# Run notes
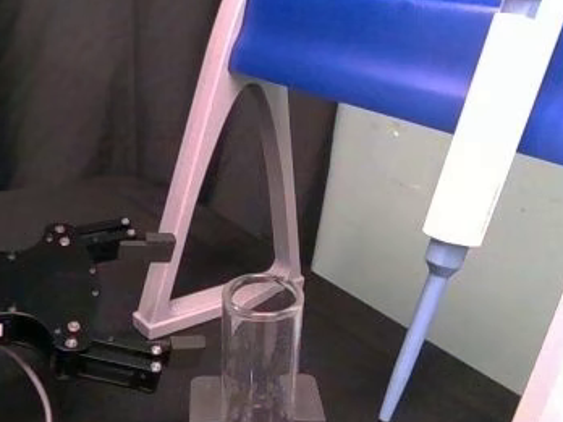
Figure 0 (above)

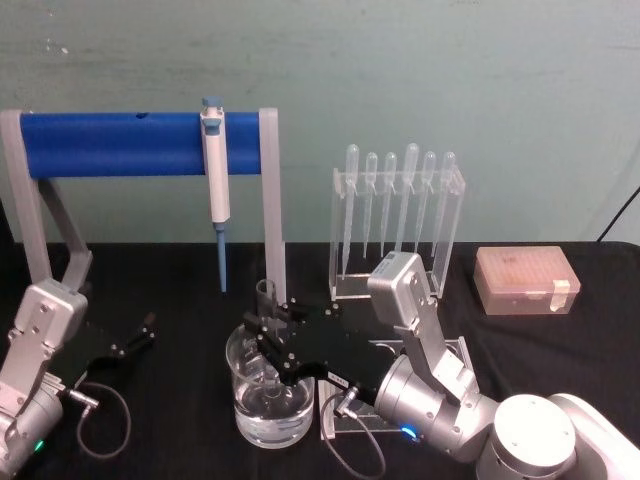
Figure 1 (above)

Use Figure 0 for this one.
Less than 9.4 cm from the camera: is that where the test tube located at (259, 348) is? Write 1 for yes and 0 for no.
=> 0
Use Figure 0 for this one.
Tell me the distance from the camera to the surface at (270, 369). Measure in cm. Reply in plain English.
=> Along the camera's viewing axis, the surface at (270, 369) is 13.8 cm out.
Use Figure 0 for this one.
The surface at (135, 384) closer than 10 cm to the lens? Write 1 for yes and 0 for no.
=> 0
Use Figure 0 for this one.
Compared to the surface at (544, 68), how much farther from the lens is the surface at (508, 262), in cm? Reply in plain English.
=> Subtracting the depth of the surface at (544, 68) from that of the surface at (508, 262) gives 52.8 cm.
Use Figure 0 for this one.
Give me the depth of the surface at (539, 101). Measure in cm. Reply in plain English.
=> The photo places the surface at (539, 101) at a depth of 30.0 cm.
